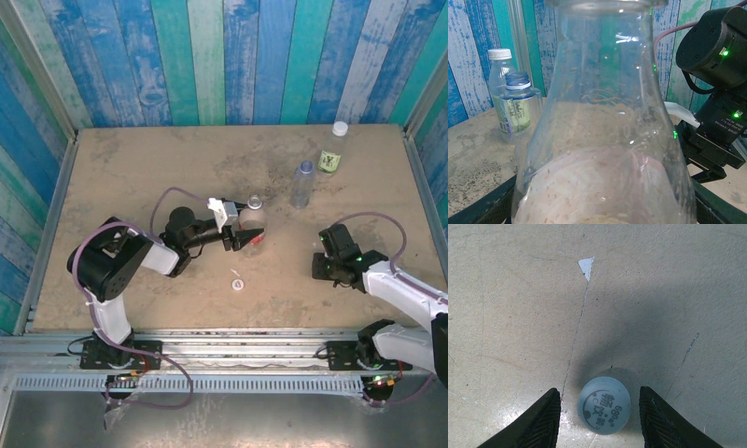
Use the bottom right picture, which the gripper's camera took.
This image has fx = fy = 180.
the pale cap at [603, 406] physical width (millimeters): 29
